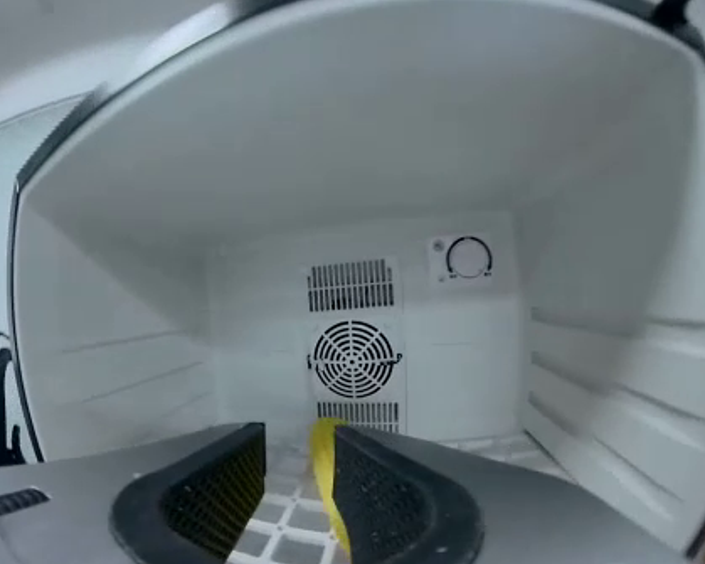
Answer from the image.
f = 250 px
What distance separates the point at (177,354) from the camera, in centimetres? Its depth is about 21.3cm.
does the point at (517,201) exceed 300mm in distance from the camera no
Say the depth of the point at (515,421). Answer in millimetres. 221mm or so.
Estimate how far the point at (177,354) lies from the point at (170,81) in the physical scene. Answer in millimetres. I get 241mm.
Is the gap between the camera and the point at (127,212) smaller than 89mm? no
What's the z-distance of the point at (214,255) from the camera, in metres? Around 0.271m.
